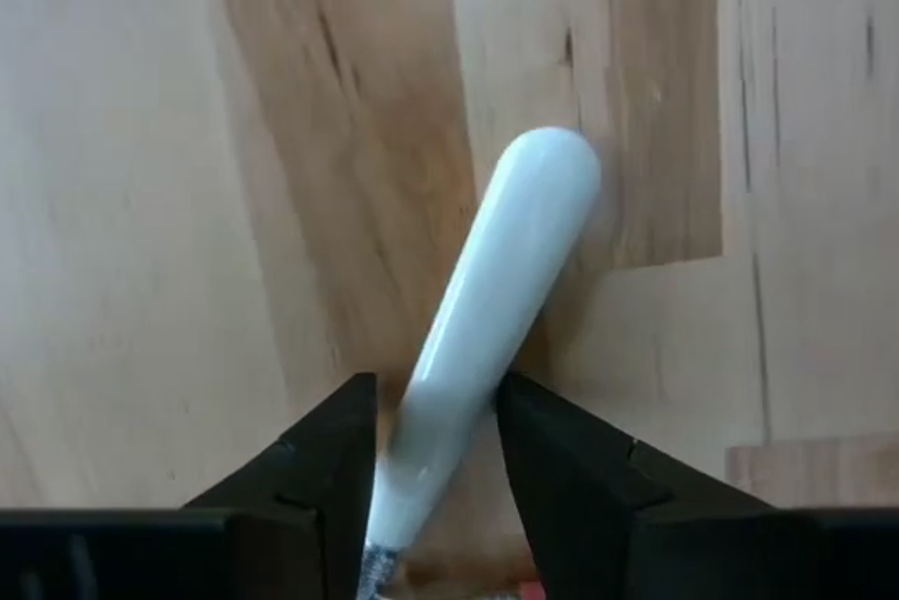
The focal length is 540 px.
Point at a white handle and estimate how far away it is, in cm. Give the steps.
Location: (541, 194)
Edges: (379, 545), (569, 131)
Size in the image = sqrt((569 - 379)**2 + (545 - 131)**2) = 456 px
True size ~ 8.4 cm
Distance from the camera = focal length * true size / size in the image = 540 * 8.4 / 456 = 9.9 cm
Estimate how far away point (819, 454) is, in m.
0.107
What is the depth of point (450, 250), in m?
0.104
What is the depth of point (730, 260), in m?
0.100
